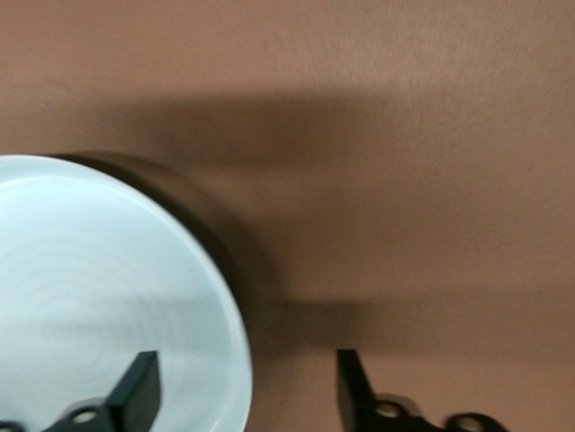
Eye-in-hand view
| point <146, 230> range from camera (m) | 0.16 |
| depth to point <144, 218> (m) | 0.16 |
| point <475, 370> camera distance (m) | 0.19 |
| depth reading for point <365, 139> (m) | 0.17 |
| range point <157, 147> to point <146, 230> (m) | 0.04 |
